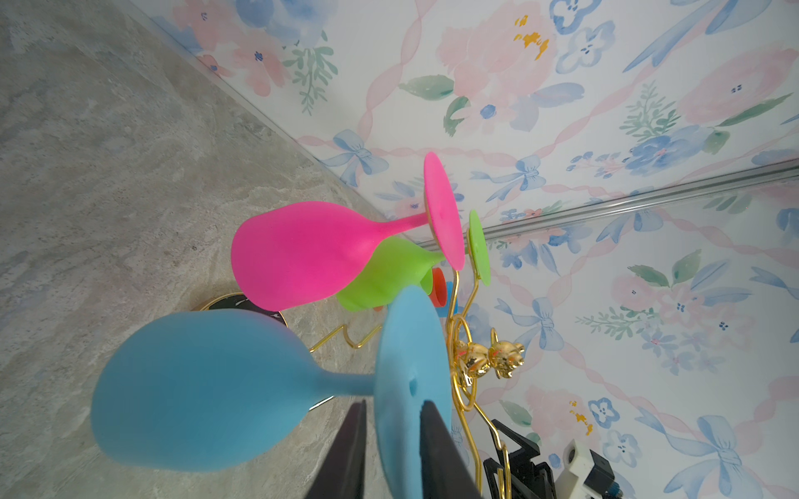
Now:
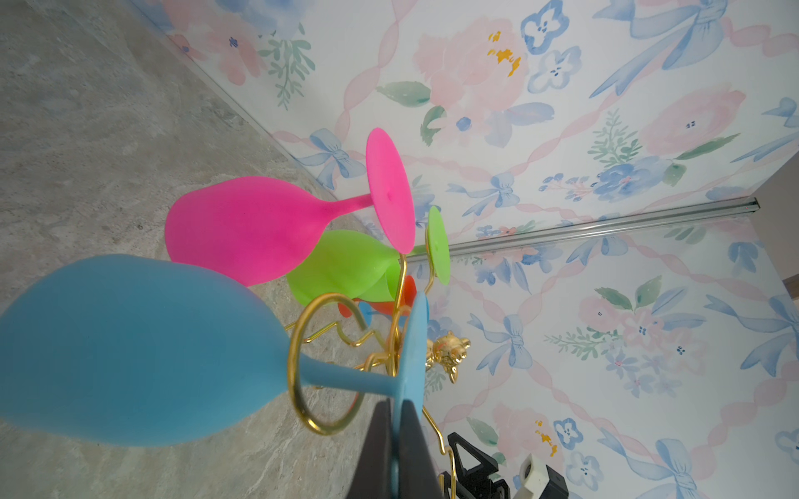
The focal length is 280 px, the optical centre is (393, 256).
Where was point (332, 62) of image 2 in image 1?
[354, 65]
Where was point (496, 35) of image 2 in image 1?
[523, 19]
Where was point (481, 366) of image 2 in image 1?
hidden
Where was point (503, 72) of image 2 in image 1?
[530, 56]
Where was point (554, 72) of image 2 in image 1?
[585, 50]
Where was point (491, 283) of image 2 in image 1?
[517, 267]
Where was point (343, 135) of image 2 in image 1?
[365, 134]
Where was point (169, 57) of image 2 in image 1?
[201, 79]
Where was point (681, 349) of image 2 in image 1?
[723, 325]
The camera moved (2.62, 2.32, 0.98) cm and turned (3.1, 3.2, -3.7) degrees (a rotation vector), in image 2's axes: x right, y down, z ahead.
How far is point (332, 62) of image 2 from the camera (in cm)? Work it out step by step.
In image 1: (354, 65)
Lens distortion: small, but non-square pixels can throw off triangulation
Depth ~ 41.7 cm
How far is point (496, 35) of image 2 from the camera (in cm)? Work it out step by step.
In image 1: (523, 19)
Lens distortion: small, but non-square pixels can throw off triangulation
Depth ~ 38.8 cm
